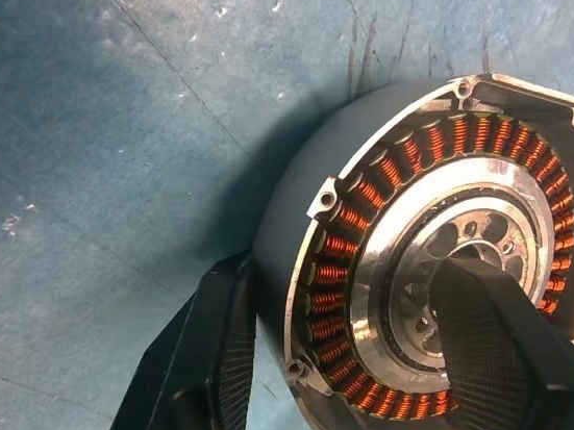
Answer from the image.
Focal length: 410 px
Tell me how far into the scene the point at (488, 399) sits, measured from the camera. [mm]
73 millimetres
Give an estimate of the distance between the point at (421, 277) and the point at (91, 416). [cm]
9.5 centimetres
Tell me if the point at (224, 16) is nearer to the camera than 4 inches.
yep
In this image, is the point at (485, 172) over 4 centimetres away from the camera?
yep
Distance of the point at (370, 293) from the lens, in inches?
3.9 inches
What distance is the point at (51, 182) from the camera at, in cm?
8.2 centimetres
